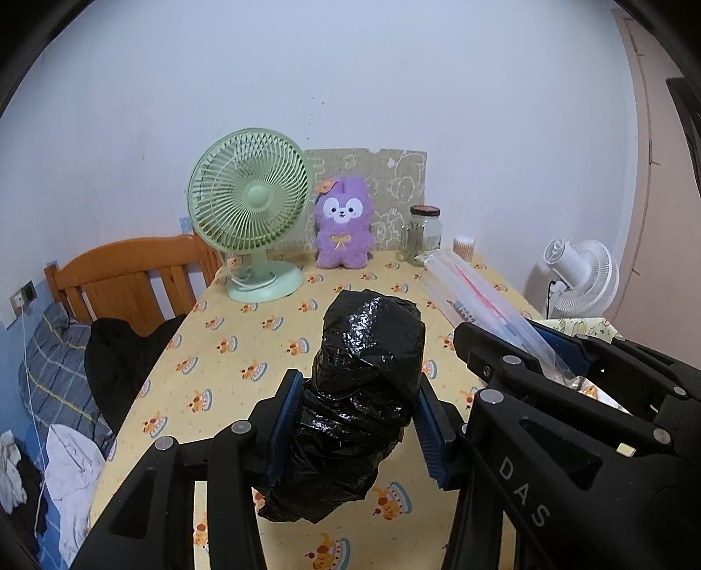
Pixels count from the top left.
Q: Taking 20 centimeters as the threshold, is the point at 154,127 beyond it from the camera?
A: yep
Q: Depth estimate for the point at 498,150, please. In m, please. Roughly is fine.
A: 0.59 meters
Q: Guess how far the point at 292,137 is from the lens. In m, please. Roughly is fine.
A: 0.55 meters
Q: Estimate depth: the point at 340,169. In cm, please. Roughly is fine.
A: 61 centimeters
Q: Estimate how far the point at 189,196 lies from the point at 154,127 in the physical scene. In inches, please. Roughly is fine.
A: 18 inches
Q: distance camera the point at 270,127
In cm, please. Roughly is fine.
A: 53 centimeters
